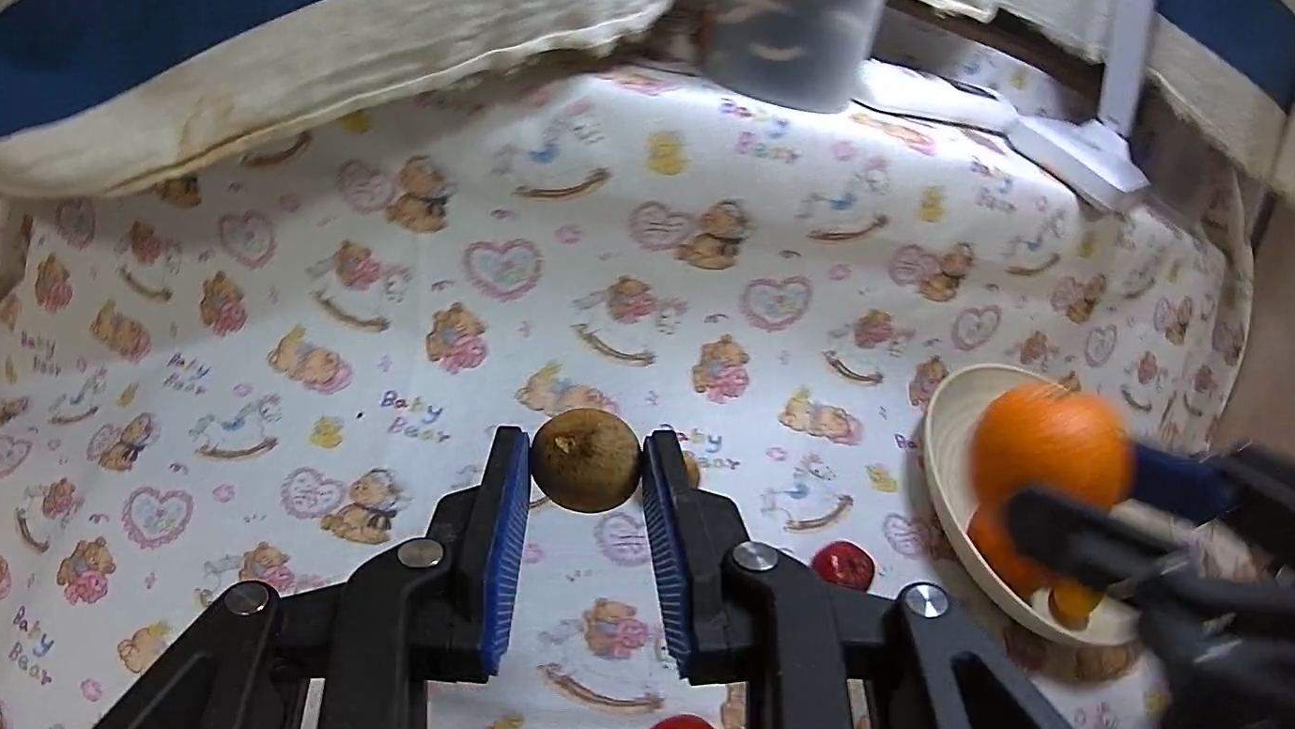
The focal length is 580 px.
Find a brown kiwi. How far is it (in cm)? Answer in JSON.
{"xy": [584, 456], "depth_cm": 11.3}
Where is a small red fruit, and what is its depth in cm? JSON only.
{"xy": [845, 566], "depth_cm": 18.2}
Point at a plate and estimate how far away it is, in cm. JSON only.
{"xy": [965, 392], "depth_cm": 27.6}
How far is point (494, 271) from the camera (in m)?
0.26
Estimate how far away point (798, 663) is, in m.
0.06
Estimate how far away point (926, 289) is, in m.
0.26
